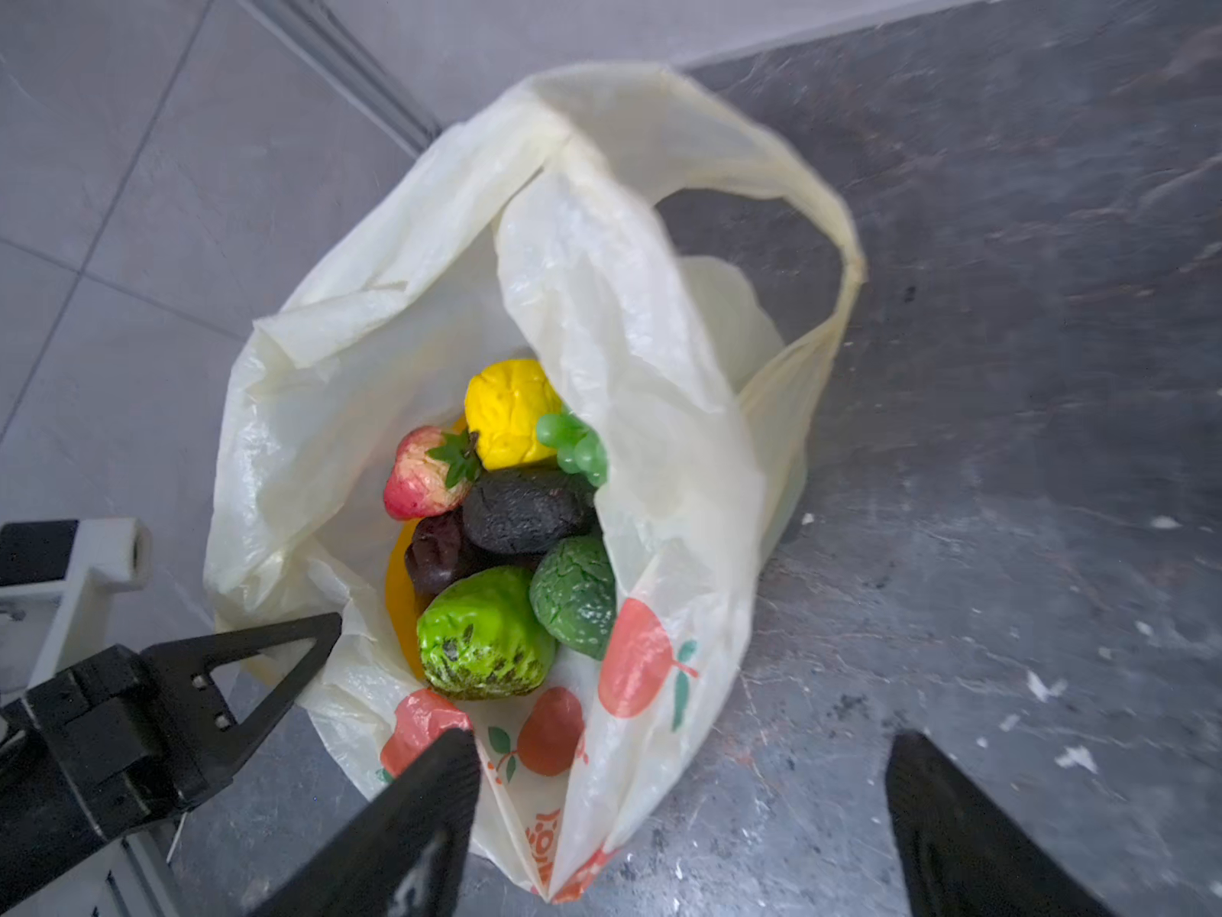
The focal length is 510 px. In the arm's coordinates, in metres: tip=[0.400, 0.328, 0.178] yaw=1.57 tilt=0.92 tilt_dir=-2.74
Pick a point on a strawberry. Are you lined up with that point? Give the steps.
Strawberry: at (422, 476)
Where the gripper would land if lowered vertically: (848, 695)
Error right in the picture ≈ -0.222 m
Error up in the picture ≈ 0.112 m
Picture right, in the arm's axes = (cos(yaw), sin(yaw)) = (cos(1.57), sin(1.57)) = (0.001, 1.000)
Picture up, in the arm's axes = (-sin(yaw), cos(yaw)) = (-1.000, 0.001)
Move = error right × picture right + error up × picture up = -0.222 × (0.001, 1.000) + 0.112 × (-1.000, 0.001) = (-0.112, -0.222) m
Target = tip + move = (0.400, 0.328) + (-0.112, -0.222) = (0.288, 0.106) m
Distance to move = √((-0.112)² + (-0.222)²) = 0.249 m
Lined up (within 0.02 m)? 0.249 ≥ 0.02, so no
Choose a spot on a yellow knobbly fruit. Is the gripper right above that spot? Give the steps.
Yellow knobbly fruit: at (510, 413)
Where the gripper would land if lowered vertically: (848, 695)
Error right in the picture ≈ -0.162 m
Error up in the picture ≈ 0.140 m
Picture right, in the arm's axes = (cos(yaw), sin(yaw)) = (cos(1.57), sin(1.57)) = (0.001, 1.000)
Picture up, in the arm's axes = (-sin(yaw), cos(yaw)) = (-1.000, 0.001)
Move = error right × picture right + error up × picture up = -0.162 × (0.001, 1.000) + 0.140 × (-1.000, 0.001) = (-0.140, -0.162) m
Target = tip + move = (0.400, 0.328) + (-0.140, -0.162) = (0.260, 0.166) m
Distance to move = √((-0.140)² + (-0.162)²) = 0.214 m
Lined up (within 0.02 m)? 0.214 ≥ 0.02, so no
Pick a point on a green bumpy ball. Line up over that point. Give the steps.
Green bumpy ball: at (483, 635)
Where the gripper would land if lowered vertically: (848, 695)
Error right in the picture ≈ -0.169 m
Error up in the picture ≈ 0.027 m
Picture right, in the arm's axes = (cos(yaw), sin(yaw)) = (cos(1.57), sin(1.57)) = (0.001, 1.000)
Picture up, in the arm's axes = (-sin(yaw), cos(yaw)) = (-1.000, 0.001)
Move = error right × picture right + error up × picture up = -0.169 × (0.001, 1.000) + 0.027 × (-1.000, 0.001) = (-0.027, -0.169) m
Target = tip + move = (0.400, 0.328) + (-0.027, -0.169) = (0.373, 0.159) m
Distance to move = √((-0.027)² + (-0.169)²) = 0.171 m
Lined up to begin with (within 0.02 m)? 0.171 ≥ 0.02, so no
